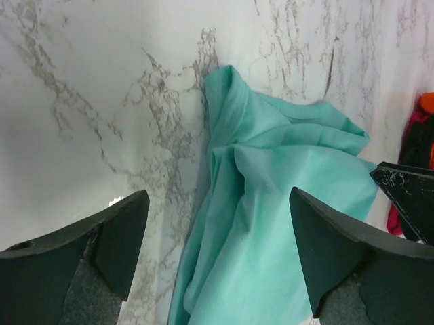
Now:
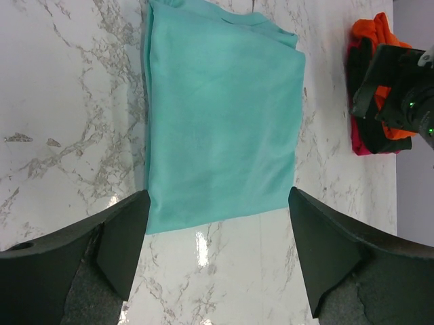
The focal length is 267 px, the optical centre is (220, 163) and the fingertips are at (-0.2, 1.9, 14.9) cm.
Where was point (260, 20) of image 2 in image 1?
[330, 111]
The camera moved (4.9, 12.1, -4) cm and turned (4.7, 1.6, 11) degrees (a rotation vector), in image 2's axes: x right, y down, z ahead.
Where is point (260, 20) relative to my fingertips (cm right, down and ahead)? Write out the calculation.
Same point in image 1: (330, 111)
Lens distortion: small
Corrected for the turn = (330, 111) rotated by (-4.7, -1.6, -11) degrees = (310, 115)
Shift in y = 115 − 20 = 95 px
Pixels from centre = 115 − 163 = -48 px
Depth = (focal length × move down − pixels from centre × move ahead) / shift = (267 × 12.1 − (-48) × (-4)) / 95 = (3230.7 − 192) / 95 = 3038.7 / 95 = 32.0 cm
Right of the camera ≈ 4.8 cm
Down from the camera ≈ -17.4 cm
From the fingertips = (right, down, depth) − fingertips = (4.8, -17.4, 32.0) − (-0.2, 1.9, 14.9) = (5.0, -19.3, 17.1) cm
Between the fingers? no
